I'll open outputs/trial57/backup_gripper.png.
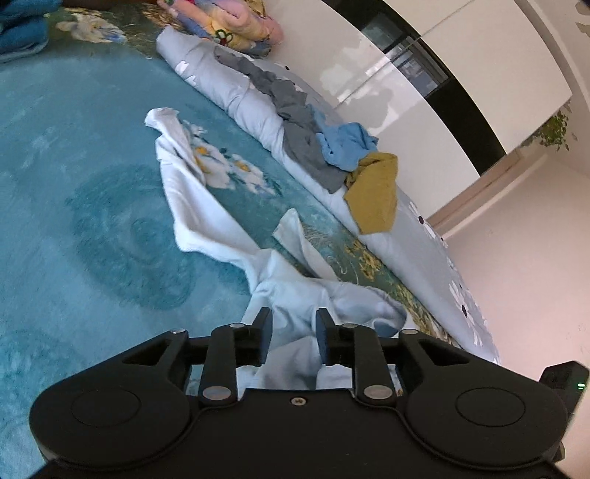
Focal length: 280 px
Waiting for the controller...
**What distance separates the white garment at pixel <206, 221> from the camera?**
1ft

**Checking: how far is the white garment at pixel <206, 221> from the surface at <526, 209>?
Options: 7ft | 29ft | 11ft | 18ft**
11ft

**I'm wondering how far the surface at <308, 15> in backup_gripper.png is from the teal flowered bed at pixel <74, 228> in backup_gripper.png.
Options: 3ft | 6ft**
6ft

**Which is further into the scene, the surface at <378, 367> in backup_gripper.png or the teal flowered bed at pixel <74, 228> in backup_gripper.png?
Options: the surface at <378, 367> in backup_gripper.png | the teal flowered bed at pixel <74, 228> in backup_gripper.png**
the teal flowered bed at pixel <74, 228> in backup_gripper.png

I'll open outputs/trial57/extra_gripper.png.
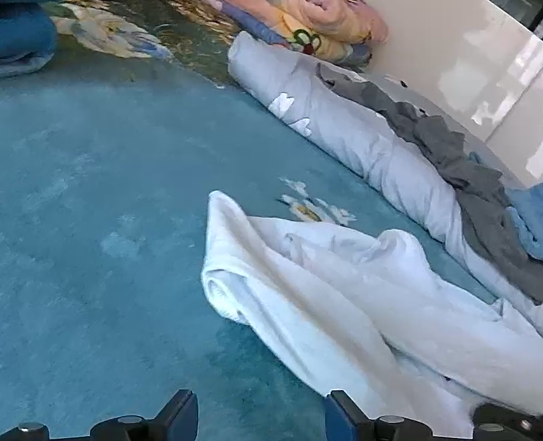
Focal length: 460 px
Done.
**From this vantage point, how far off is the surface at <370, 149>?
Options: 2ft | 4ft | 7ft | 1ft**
2ft

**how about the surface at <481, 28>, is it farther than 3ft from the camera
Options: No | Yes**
Yes

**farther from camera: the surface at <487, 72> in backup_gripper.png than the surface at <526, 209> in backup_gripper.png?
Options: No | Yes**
No

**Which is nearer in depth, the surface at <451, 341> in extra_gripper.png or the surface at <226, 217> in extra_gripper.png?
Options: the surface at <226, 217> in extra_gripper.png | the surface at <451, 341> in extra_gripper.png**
the surface at <226, 217> in extra_gripper.png

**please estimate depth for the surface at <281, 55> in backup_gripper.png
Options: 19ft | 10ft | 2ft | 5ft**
5ft

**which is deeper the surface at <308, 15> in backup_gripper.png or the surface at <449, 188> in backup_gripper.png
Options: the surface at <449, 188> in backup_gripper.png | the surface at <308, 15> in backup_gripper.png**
the surface at <449, 188> in backup_gripper.png

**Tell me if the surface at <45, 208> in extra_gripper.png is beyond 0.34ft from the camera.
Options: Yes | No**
Yes

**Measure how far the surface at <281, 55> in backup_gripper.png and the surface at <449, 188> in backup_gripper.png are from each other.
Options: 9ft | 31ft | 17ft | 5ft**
5ft

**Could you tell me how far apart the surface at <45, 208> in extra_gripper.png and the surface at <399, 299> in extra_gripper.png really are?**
1ft

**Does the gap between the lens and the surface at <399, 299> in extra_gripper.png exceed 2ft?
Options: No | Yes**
No

